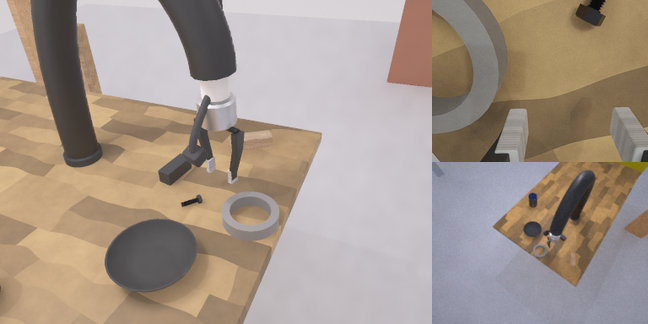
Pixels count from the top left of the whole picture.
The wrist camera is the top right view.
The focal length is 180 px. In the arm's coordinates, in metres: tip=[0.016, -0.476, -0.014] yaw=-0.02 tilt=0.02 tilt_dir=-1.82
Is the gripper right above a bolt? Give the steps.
Bolt: pixel (593, 9)
Going straight down, the gripper lands at: (564, 86)
Gap right in the picture ~ 0.015 m
Gap up in the picture ~ 0.058 m
Picture right, in the arm's axes = (cos(yaw), sin(yaw)) = (cos(-0.02), sin(-0.02)) = (1.000, -0.020)
Picture up, in the arm's axes = (-sin(yaw), cos(yaw)) = (0.020, 1.000)
Move = gap right * picture right + gap up * picture up = 0.015 * (1.000, -0.020) + 0.058 * (0.020, 1.000) = (0.016, 0.058) m
Goal = tip + move = (0.016, -0.476) + (0.016, 0.058) = (0.032, -0.418) m
Length of the move = sqrt(0.016**2 + 0.058**2) = 0.060 m
Lined up (within 0.02 m)? 0.060 >= 0.02, so no
